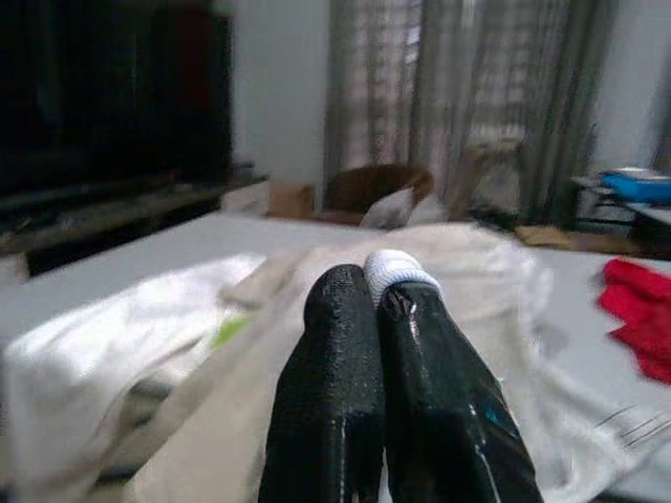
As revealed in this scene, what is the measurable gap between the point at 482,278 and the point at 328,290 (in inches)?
15.14

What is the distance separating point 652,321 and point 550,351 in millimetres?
175

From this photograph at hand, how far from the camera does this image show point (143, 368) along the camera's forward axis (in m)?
0.438

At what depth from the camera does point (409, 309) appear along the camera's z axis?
0.076 m

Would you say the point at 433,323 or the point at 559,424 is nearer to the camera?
the point at 433,323

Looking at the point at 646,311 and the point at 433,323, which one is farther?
the point at 646,311

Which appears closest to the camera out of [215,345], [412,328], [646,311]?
[412,328]

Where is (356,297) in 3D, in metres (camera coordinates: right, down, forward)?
(0.004, 0.008, 0.079)

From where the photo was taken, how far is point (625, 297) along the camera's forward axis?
2.228 feet

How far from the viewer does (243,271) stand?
0.692 metres

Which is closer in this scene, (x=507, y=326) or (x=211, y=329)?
(x=507, y=326)

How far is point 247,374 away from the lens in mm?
401

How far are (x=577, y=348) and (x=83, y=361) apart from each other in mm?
580

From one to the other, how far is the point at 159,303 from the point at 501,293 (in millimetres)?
425

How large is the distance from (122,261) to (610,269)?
2.920 feet

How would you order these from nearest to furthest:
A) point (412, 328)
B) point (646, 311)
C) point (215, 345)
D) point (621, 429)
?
1. point (412, 328)
2. point (621, 429)
3. point (215, 345)
4. point (646, 311)

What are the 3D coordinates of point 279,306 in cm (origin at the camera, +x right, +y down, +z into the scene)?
(-5.9, 5.5, 44.1)

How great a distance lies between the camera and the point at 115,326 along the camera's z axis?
0.506 meters

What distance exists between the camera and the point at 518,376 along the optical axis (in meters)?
0.379

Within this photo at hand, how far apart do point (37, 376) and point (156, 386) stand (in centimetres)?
13.9

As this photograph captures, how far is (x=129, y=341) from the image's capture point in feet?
1.572

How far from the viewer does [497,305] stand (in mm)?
419

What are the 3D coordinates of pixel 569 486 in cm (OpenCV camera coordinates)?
(17.8, 17.8, 32.6)
